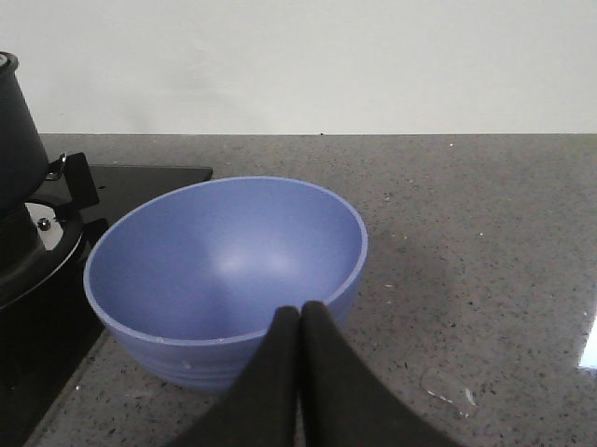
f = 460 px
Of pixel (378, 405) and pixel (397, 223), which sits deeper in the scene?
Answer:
pixel (397, 223)
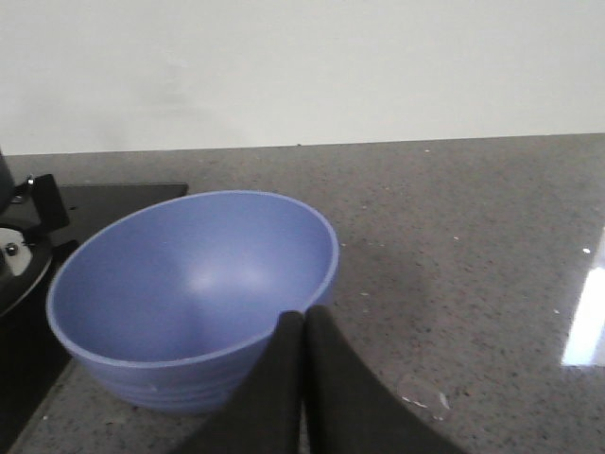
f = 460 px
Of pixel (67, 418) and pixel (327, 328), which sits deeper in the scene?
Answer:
pixel (67, 418)
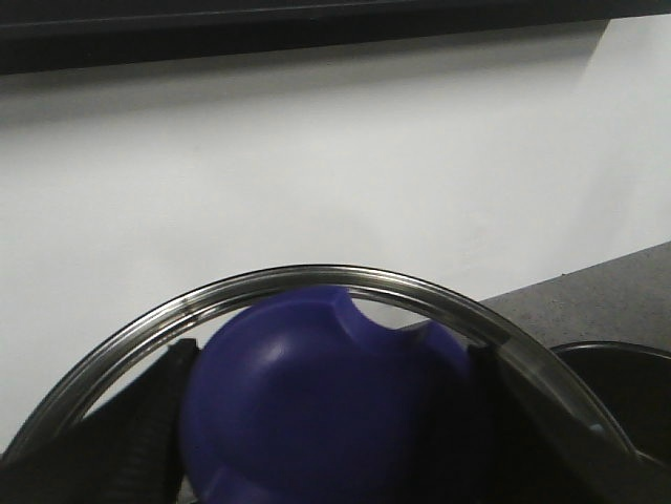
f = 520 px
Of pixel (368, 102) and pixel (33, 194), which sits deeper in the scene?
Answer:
pixel (368, 102)
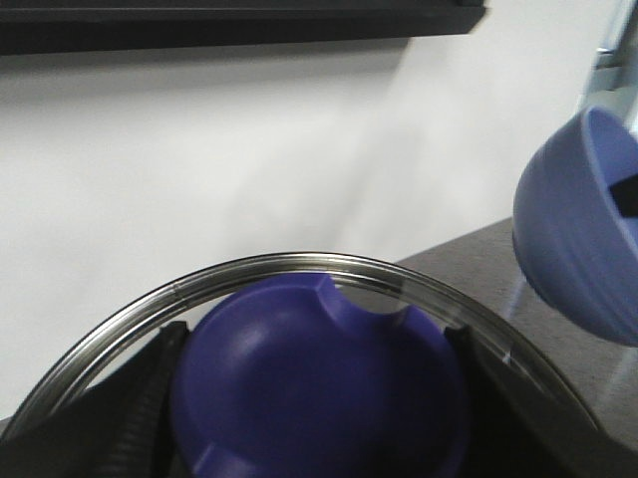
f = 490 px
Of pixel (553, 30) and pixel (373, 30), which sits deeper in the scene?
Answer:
pixel (553, 30)
